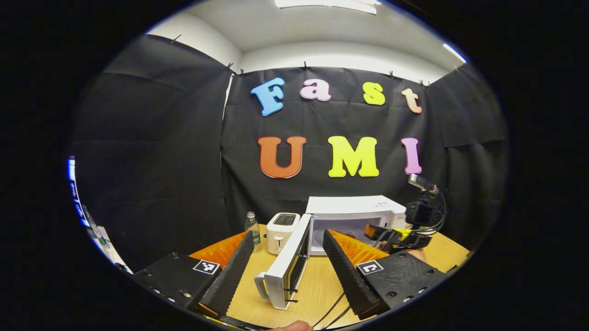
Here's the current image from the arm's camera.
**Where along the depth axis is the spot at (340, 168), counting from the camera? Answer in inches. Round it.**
34

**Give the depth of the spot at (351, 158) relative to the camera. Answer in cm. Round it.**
86

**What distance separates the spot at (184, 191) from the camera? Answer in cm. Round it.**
64

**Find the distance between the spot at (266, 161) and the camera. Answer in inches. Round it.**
36

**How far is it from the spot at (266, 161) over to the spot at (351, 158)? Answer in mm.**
536

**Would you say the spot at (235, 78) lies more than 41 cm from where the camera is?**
yep

